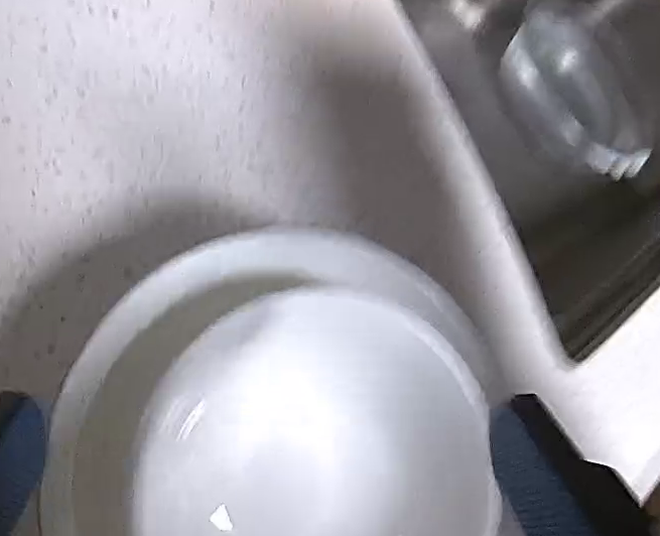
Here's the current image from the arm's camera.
<question>What depth would a depth sensor at the camera report for the surface at [219, 68]?</question>
<answer>Roughly 27.5 centimetres.</answer>
<question>What depth would a depth sensor at the camera report for the surface at [130, 243]?</question>
<answer>Roughly 23.2 centimetres.</answer>
<question>What depth would a depth sensor at the camera report for the surface at [63, 83]?</question>
<answer>Roughly 23.2 centimetres.</answer>
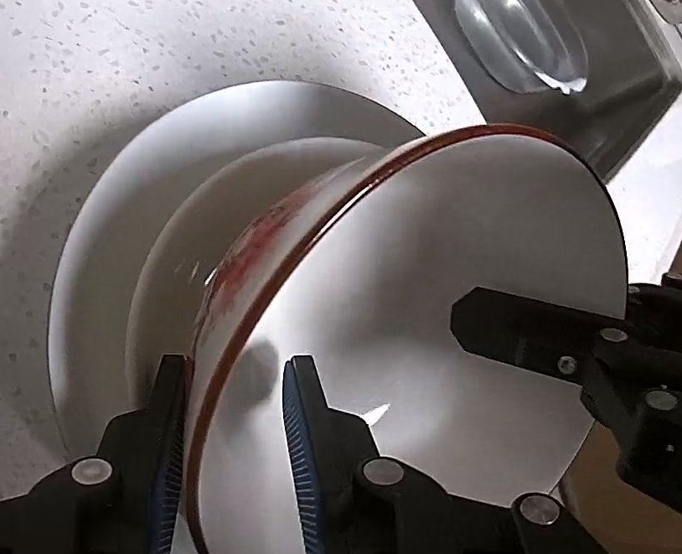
<question>What depth would a depth sensor at the camera report for the surface at [239, 53]?</question>
<answer>Roughly 21.0 centimetres.</answer>
<question>What depth would a depth sensor at the camera report for the surface at [439, 398]?</question>
<answer>Roughly 16.4 centimetres.</answer>
<question>What depth would a depth sensor at the camera report for the surface at [277, 171]?</question>
<answer>Roughly 14.5 centimetres.</answer>
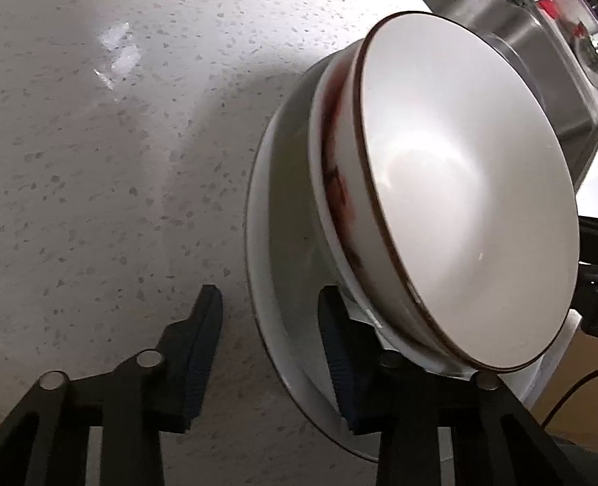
<question>What depth would a depth sensor at the camera report for the surface at [125, 180]?</question>
<answer>Roughly 10.0 centimetres.</answer>
<question>What depth would a depth sensor at the camera report for the surface at [43, 120]?</question>
<answer>Roughly 8.9 centimetres.</answer>
<question>What depth would a depth sensor at the camera report for the surface at [206, 149]?</question>
<answer>Roughly 11.3 centimetres.</answer>
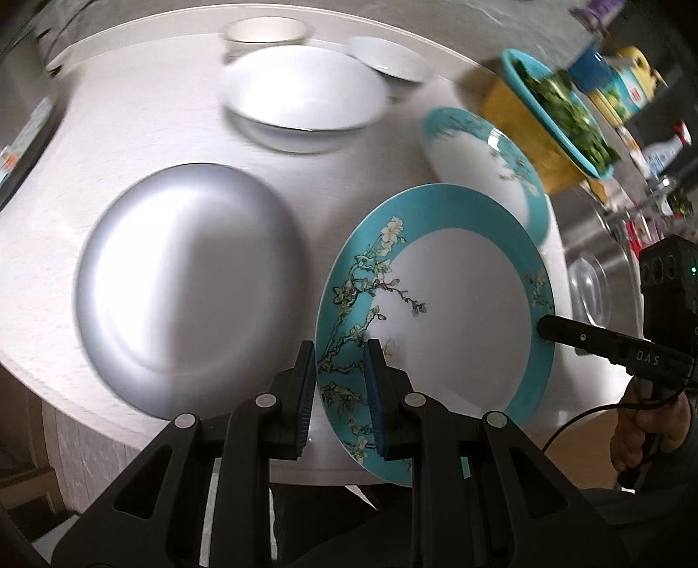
<question>What depth would a depth sensor at the camera report for the surface at [465, 389]?</question>
<answer>Roughly 16.1 centimetres.</answer>
<question>What depth would a depth sensor at the camera report for the surface at [125, 289]?</question>
<answer>Roughly 17.7 centimetres.</answer>
<question>What depth would a depth sensor at the camera report for the surface at [148, 109]?</question>
<answer>Roughly 24.8 centimetres.</answer>
